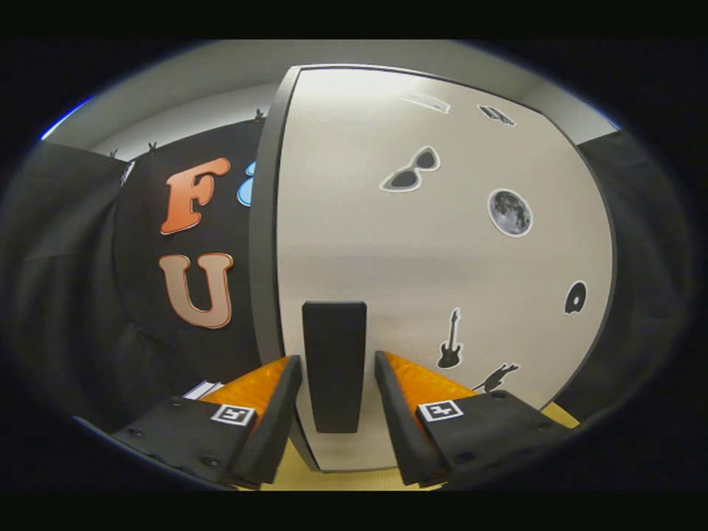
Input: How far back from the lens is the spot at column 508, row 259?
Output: 14.2 cm.
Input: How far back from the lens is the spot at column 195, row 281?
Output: 63.5 cm.
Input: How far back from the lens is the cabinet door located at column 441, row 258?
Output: 13.8 cm.
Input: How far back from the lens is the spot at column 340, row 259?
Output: 13.4 cm.
